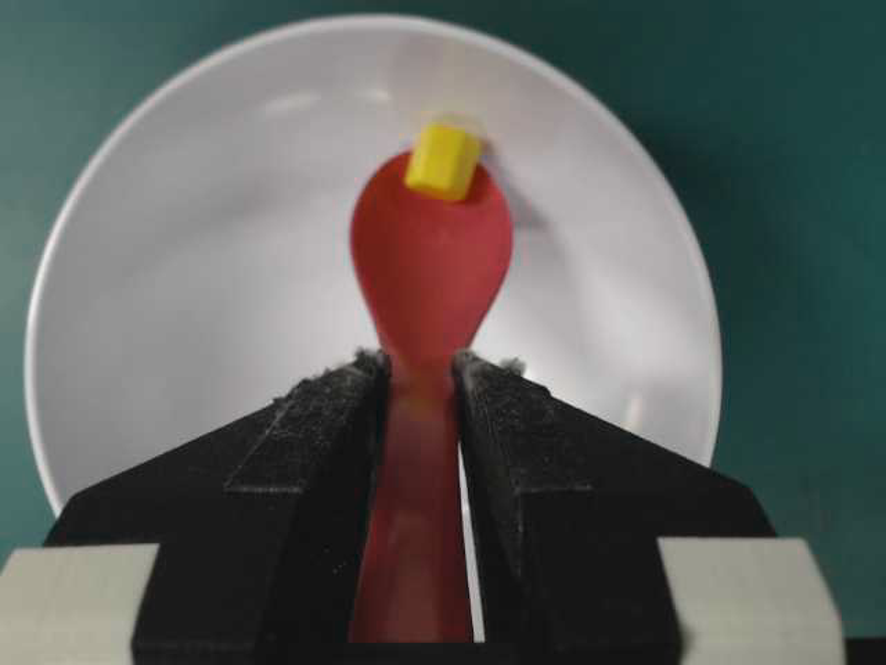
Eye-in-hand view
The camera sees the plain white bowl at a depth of 23.6 centimeters.
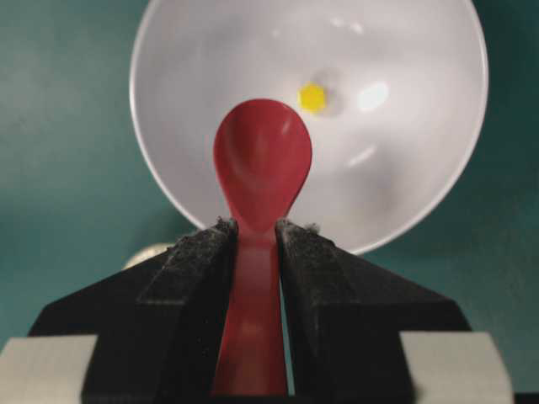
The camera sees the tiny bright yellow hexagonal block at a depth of 27.9 centimeters.
